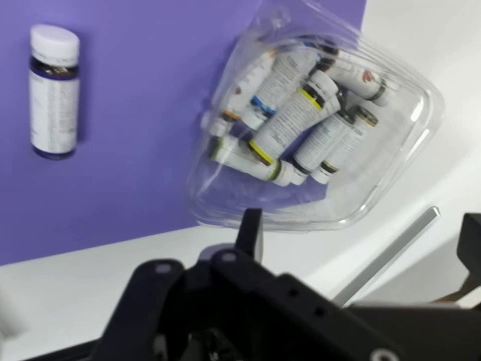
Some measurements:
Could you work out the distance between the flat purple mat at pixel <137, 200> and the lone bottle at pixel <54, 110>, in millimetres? about 114 millimetres
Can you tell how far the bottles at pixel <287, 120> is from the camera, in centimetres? about 26.6 centimetres
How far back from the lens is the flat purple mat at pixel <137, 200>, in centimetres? about 31.6 centimetres
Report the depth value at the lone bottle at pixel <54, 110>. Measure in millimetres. about 218 millimetres
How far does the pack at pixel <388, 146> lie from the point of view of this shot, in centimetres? about 39.2 centimetres
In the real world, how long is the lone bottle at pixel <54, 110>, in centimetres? about 7.8 centimetres
